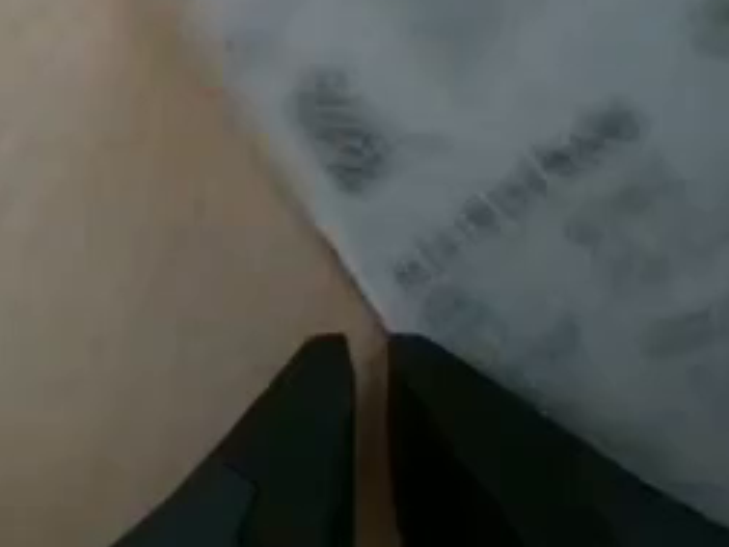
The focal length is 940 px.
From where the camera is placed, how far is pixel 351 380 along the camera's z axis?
0.314 ft

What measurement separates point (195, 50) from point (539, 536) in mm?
69

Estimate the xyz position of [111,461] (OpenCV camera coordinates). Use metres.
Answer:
(-0.026, 0.019, 0.095)

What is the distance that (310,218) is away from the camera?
0.344ft

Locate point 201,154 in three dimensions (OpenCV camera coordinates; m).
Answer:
(-0.019, -0.014, 0.105)

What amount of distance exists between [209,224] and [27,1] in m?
0.033

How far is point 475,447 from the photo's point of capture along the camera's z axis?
7.9 centimetres

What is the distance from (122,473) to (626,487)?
50 mm

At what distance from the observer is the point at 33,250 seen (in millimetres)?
97

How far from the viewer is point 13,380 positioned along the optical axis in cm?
9.3

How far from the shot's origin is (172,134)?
105 millimetres

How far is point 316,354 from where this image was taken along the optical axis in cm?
10.0

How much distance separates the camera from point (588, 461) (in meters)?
0.076

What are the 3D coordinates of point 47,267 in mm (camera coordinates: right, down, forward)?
(-34, -1, 97)

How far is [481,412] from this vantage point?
0.086 metres
